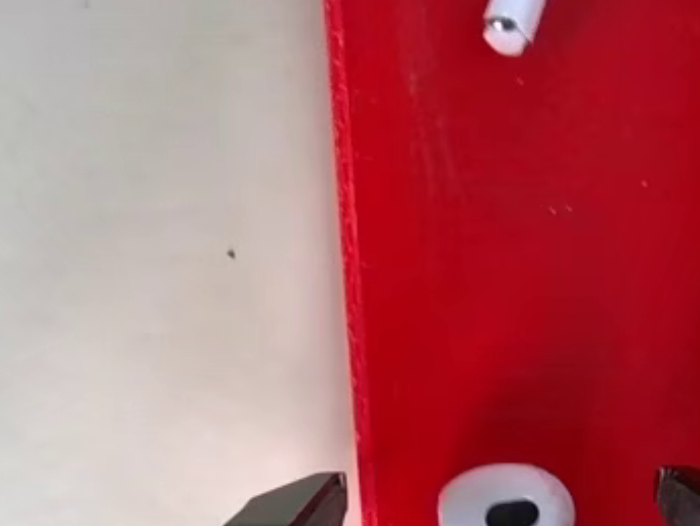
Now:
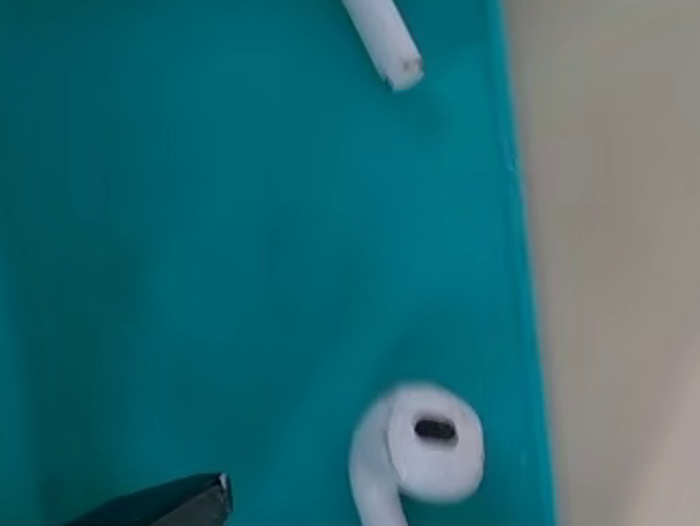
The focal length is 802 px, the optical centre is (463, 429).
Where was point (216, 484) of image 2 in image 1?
on the gripper
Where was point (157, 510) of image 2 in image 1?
on the gripper
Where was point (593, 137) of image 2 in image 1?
out of view
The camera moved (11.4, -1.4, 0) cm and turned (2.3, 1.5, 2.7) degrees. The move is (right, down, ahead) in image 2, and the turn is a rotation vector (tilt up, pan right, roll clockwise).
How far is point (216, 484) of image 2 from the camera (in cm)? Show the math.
In image 1: it moves with the camera, so can't triangulate
Depth by eye ≈ 9.4 cm
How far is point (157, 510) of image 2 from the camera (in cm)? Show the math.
In image 1: it moves with the camera, so can't triangulate
Depth by eye ≈ 7.9 cm
